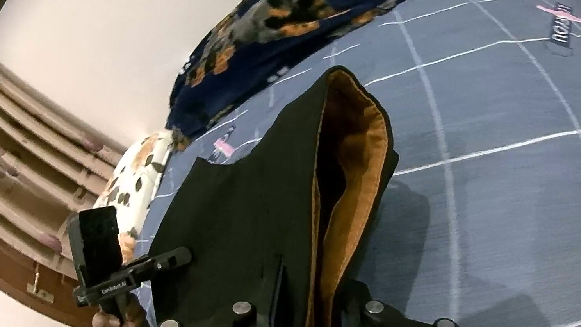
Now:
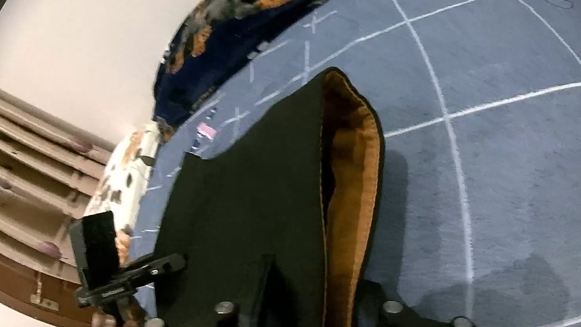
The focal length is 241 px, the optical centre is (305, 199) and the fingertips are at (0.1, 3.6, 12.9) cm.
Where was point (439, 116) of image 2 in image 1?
[440, 160]
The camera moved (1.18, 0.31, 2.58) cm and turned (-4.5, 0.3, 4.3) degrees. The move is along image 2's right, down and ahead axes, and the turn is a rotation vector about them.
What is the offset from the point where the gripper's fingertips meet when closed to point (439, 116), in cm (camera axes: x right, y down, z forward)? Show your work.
In image 1: (440, 160)
Lens distortion: too large to triangulate
Depth ≈ 12.5 cm
Right of the camera ≈ 8.2 cm
Down from the camera ≈ -5.1 cm
Offset = (right, down, depth) − fingertips = (8.2, -5.1, 12.5) − (0.1, 3.6, 12.9) = (8.1, -8.7, -0.4) cm
Would the fingertips close on that exact spot? no
